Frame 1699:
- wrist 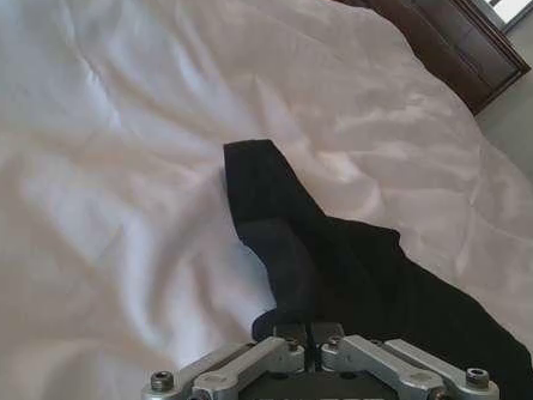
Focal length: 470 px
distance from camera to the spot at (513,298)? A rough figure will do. 0.6 meters
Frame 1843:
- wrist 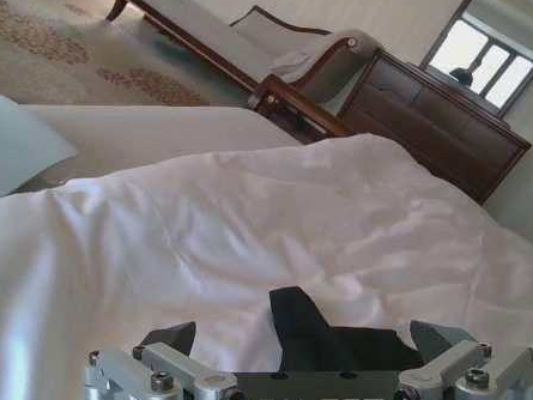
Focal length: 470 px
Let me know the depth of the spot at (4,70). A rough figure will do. 2.1 meters
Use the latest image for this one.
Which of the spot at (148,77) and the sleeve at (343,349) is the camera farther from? The spot at (148,77)
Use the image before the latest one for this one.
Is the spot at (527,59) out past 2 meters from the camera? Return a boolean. True
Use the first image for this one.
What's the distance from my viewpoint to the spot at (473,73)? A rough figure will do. 2.8 meters
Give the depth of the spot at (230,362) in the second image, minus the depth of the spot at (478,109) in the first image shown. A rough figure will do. -2.4 meters
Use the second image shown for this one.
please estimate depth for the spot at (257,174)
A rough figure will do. 0.8 meters
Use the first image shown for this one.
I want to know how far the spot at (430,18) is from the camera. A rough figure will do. 2.8 meters
